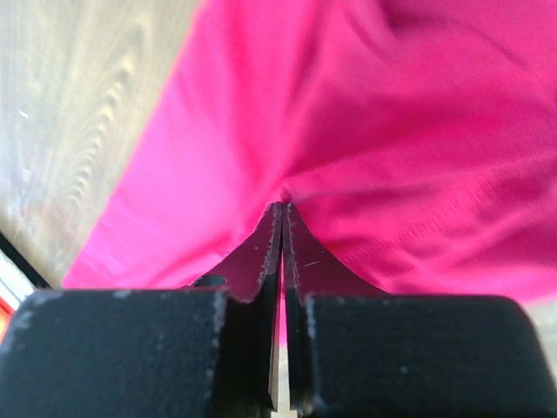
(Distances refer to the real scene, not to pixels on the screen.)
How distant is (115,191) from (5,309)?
1.505 feet

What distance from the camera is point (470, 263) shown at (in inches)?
6.27

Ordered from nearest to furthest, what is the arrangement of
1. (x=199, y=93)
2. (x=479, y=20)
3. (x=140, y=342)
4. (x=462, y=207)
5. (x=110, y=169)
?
(x=140, y=342)
(x=479, y=20)
(x=462, y=207)
(x=199, y=93)
(x=110, y=169)

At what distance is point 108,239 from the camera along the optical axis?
34.5 centimetres

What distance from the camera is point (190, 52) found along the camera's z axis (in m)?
0.18

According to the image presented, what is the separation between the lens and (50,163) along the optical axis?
13.30 inches

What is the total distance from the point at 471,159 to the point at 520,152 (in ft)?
0.06

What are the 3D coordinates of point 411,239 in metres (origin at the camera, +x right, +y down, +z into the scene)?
(0.069, 0.022, 0.169)

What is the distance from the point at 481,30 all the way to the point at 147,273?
0.32 metres

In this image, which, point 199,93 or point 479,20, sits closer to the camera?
point 479,20

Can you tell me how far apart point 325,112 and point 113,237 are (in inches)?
10.45

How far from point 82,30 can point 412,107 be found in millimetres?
211

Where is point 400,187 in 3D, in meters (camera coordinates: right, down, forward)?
(0.062, -0.005, 0.165)

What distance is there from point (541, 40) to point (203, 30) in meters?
0.15

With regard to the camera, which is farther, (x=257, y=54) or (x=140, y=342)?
(x=257, y=54)

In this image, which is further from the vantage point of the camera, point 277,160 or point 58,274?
point 58,274

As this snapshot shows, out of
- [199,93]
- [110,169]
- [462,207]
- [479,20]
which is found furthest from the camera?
[110,169]

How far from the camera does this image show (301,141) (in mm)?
178

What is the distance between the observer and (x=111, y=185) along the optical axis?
29.4cm

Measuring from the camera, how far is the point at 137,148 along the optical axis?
0.811 feet

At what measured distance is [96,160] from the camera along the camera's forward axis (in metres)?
0.29

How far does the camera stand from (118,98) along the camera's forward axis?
234mm

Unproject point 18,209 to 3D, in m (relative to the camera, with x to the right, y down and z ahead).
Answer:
(-0.363, 0.020, 0.468)
